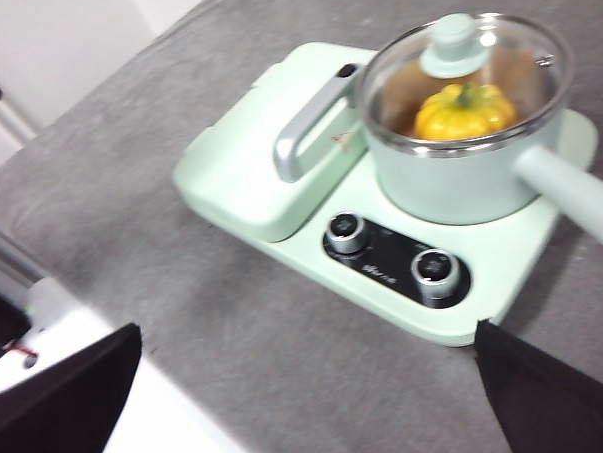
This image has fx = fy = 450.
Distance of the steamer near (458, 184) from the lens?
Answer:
Approximately 13.1 in.
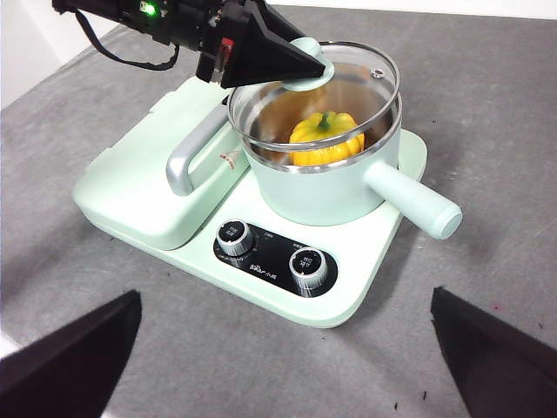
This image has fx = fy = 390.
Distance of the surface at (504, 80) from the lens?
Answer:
Approximately 22.2 in.
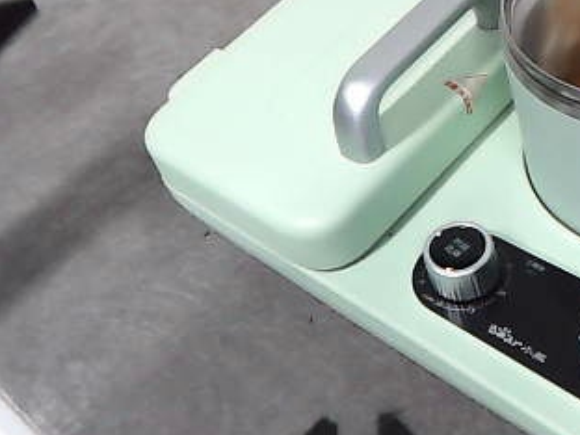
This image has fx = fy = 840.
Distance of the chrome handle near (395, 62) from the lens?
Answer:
Approximately 15.9 in.
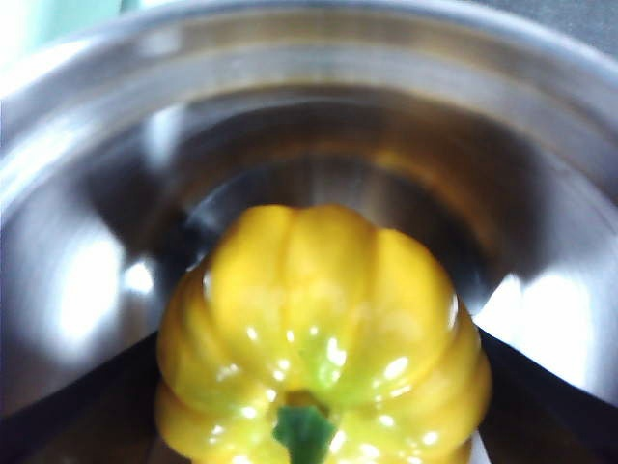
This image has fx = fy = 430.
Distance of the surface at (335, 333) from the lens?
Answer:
Approximately 2.9 in.
